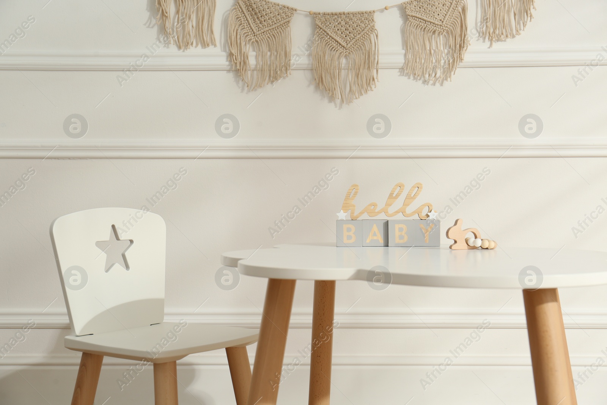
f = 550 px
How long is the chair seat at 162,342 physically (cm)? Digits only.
35.5

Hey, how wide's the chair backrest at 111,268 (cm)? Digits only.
24.7

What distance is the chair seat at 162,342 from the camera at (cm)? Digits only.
102.0

